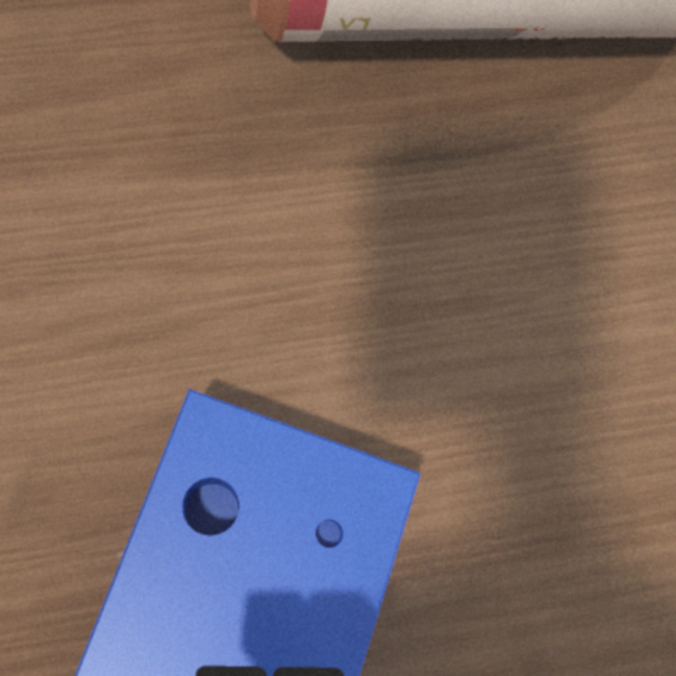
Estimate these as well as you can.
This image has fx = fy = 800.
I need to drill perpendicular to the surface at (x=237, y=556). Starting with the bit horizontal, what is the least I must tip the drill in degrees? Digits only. 90
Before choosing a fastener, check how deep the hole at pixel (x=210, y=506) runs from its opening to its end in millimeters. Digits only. 12
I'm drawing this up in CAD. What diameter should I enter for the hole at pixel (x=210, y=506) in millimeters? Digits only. 9
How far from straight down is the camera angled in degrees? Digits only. 18
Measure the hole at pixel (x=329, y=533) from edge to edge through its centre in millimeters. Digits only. 5
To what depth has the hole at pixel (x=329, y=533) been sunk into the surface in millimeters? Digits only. 4
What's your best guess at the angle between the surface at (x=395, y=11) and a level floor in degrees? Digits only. 83
